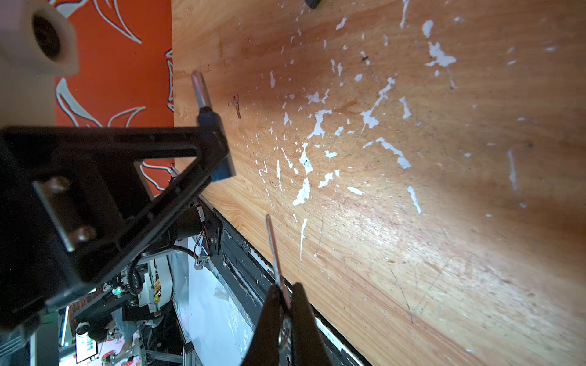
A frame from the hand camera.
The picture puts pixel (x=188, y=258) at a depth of 61cm.
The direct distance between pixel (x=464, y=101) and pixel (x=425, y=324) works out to 14cm.
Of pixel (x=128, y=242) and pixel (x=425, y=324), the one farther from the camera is pixel (x=425, y=324).
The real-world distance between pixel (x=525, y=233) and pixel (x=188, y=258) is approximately 69cm.
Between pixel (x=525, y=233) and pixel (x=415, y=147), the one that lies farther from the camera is pixel (x=415, y=147).
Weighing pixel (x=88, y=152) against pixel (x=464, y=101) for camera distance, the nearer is pixel (x=88, y=152).
